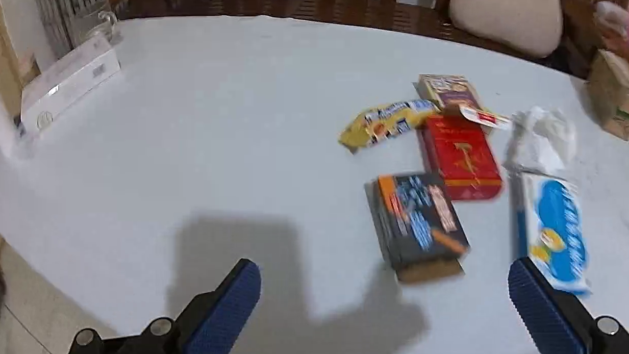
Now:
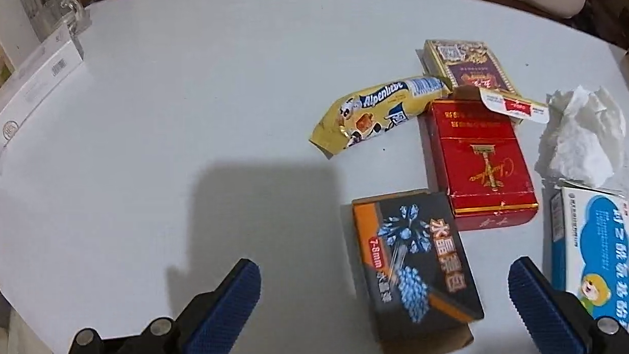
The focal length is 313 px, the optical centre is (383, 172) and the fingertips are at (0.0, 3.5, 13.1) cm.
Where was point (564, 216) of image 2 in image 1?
[524, 192]
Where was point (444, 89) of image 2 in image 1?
[434, 108]
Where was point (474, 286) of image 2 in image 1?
[462, 229]
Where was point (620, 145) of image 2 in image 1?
[569, 146]
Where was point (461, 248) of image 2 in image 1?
[452, 206]
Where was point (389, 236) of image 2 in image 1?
[402, 193]
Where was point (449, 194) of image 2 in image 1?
[440, 173]
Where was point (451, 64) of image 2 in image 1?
[440, 92]
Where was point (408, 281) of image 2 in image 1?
[417, 222]
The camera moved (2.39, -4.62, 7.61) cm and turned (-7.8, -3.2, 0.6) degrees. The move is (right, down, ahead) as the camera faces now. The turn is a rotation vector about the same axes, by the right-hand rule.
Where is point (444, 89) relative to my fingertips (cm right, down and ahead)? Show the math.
Same point in image 1: (434, 108)
Lens distortion: small
Corrected for the turn = (434, 108) rotated by (7.8, 3.2, -0.6) degrees = (454, 60)
Disparity in y = 60 − 89 = -29 px
Pixels from centre = 60 − 172 = -112 px
Depth = (focal length × move down − pixels from centre × move ahead) / disparity = (313 × (-4.62) − (-112) × 7.61) / (-29) = (-1446.06 − (-852.32)) / (-29) = -593.74 / (-29) = 20.5 cm
Right of the camera ≈ 4.1 cm
Down from the camera ≈ -5.7 cm
From the fingertips = (right, down, depth) − fingertips = (4.1, -5.7, 20.5) − (0.0, 3.5, 13.1) = (4.1, -9.2, 7.4) cm
Between the fingers? no
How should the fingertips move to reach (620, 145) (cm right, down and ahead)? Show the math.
Same point in image 1: (569, 146)
Lens distortion: noticeable, but triangulation still works here
Corrected for the turn = (569, 146) rotated by (7.8, 3.2, -0.6) degrees = (597, 98)
Disparity in y = 98 − 145 = -47 px
Pixels from centre = 98 − 172 = -74 px
Depth = (focal length × move down − pixels from centre × move ahead) / disparity = (313 × (-4.62) − (-74) × 7.61) / (-47) = (-1446.06 − (-563.14)) / (-47) = -882.92 / (-47) = 18.8 cm
Right of the camera ≈ 18.1 cm
Down from the camera ≈ -2.1 cm
From the fingertips = (right, down, depth) − fingertips = (18.1, -2.1, 18.8) − (0.0, 3.5, 13.1) = (18.1, -5.6, 5.7) cm
Between the fingers? no
